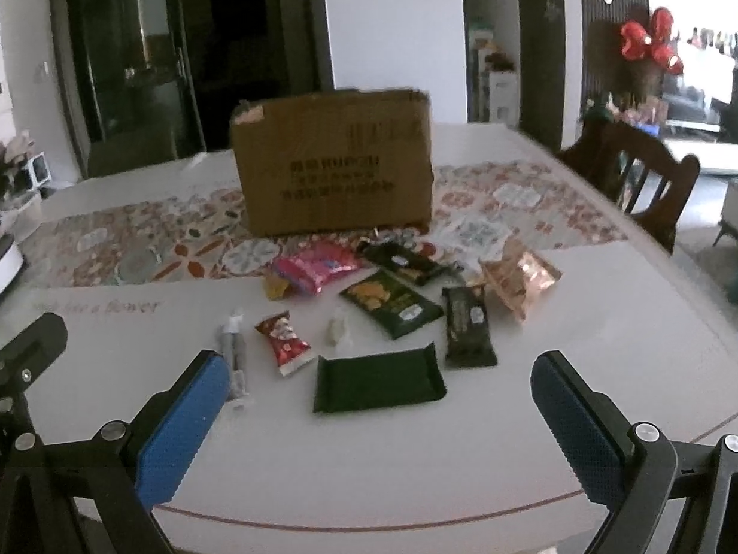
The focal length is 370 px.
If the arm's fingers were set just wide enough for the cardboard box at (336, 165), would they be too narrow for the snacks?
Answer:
No.
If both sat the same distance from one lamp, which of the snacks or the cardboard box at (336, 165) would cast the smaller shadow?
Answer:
The snacks.
